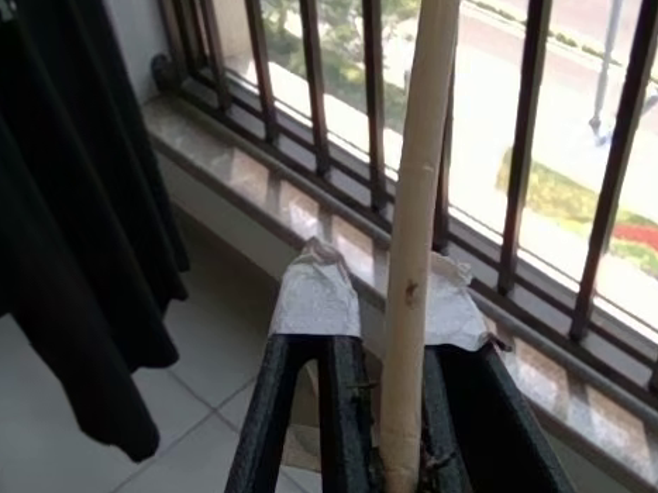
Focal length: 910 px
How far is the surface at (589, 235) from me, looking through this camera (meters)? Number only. 1.21
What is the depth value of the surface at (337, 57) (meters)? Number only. 1.40
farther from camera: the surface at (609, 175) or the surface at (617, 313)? surface at (617, 313)
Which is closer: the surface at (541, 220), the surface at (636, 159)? surface at (636, 159)
